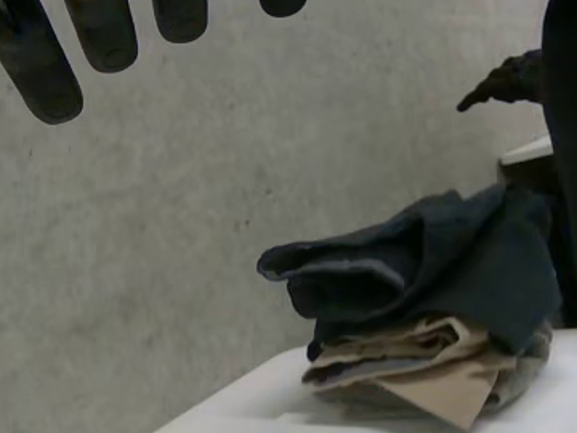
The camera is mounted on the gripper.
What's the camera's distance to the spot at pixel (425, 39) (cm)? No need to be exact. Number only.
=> 151
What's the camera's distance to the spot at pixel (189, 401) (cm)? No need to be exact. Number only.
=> 83
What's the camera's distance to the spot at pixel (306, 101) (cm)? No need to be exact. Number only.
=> 113
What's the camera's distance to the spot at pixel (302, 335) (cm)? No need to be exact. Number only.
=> 102
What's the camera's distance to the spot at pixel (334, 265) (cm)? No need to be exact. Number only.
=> 58
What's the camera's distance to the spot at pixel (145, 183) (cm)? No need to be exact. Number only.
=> 84
